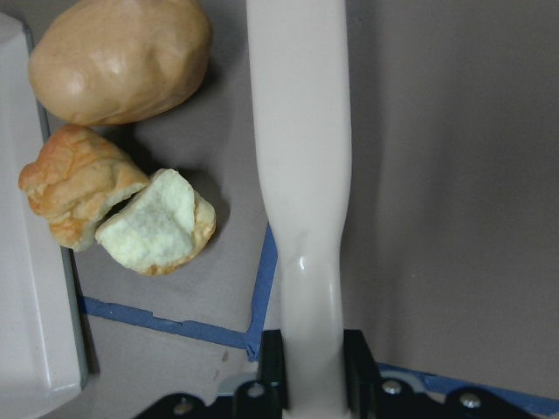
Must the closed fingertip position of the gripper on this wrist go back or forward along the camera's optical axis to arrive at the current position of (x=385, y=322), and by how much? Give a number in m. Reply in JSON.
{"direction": "forward", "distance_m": 0.072}

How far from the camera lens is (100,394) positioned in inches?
9.44

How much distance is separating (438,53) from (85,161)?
0.655 ft

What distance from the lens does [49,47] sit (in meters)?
0.183

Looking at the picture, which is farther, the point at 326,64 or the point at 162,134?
the point at 162,134

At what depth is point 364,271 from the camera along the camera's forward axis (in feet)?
0.765

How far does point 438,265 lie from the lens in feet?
0.758

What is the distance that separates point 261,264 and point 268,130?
3.86 inches

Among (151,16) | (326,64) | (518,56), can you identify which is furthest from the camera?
(518,56)

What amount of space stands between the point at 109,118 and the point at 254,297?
0.405 feet

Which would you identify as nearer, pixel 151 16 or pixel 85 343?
pixel 151 16

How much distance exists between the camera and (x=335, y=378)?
146 mm

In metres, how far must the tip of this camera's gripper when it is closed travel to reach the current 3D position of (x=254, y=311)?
0.080

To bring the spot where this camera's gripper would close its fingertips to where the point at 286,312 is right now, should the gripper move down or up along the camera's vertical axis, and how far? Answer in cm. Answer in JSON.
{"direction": "up", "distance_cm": 2.0}

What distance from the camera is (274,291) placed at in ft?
0.773

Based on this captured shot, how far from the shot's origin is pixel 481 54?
22.9 centimetres

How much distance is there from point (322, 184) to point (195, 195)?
0.270 feet

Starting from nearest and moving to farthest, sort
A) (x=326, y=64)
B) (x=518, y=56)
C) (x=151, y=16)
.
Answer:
(x=326, y=64), (x=151, y=16), (x=518, y=56)

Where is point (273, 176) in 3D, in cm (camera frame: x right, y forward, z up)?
(-0.3, 16.0, 1.3)

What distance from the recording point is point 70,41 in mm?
180

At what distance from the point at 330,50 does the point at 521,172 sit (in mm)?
140

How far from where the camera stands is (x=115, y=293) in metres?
0.239

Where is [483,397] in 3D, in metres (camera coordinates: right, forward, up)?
(0.052, 0.103, -0.048)

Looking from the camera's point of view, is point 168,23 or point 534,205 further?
point 534,205

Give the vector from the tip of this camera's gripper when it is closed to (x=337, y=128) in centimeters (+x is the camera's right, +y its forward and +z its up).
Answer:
(1.1, 0.1, 9.0)

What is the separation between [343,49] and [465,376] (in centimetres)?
19.1

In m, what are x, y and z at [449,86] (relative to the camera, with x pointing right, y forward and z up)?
(0.095, 0.230, 0.070)
